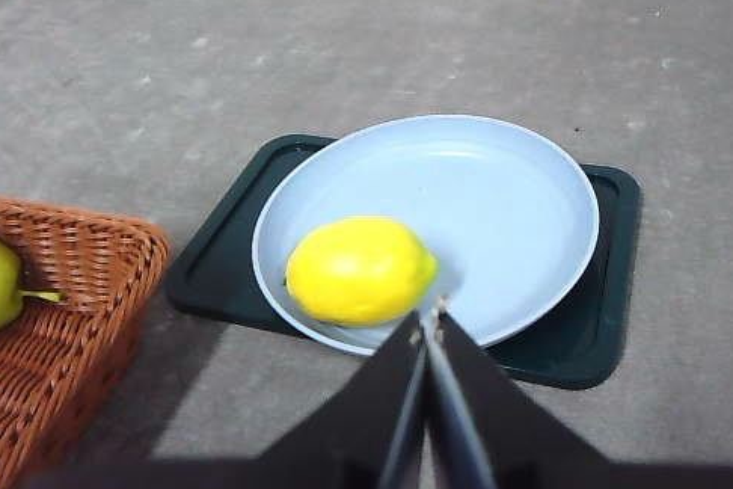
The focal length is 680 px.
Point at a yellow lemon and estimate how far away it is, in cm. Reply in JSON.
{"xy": [359, 269], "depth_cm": 33.6}
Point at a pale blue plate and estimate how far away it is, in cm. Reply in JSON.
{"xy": [507, 201], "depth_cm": 42.1}
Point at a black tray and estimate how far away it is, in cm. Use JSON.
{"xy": [598, 337], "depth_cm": 34.6}
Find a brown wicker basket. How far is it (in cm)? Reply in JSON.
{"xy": [39, 352], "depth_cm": 38.8}
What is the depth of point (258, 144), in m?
0.52
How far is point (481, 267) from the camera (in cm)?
38.8
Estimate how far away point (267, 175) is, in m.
0.48
